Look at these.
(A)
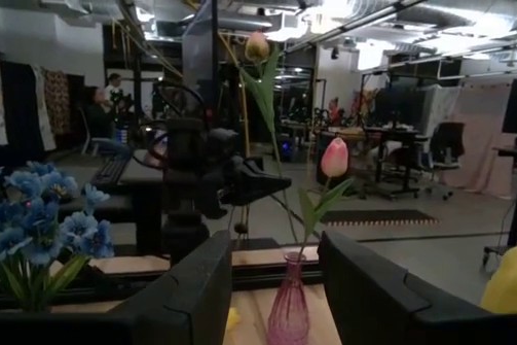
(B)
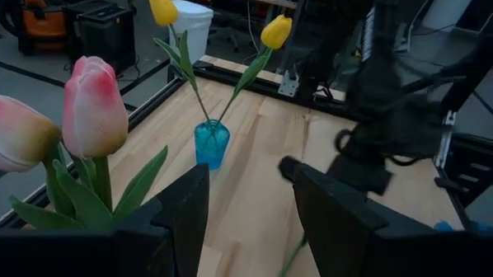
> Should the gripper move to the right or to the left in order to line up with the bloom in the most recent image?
Left
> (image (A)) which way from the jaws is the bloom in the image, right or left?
Right
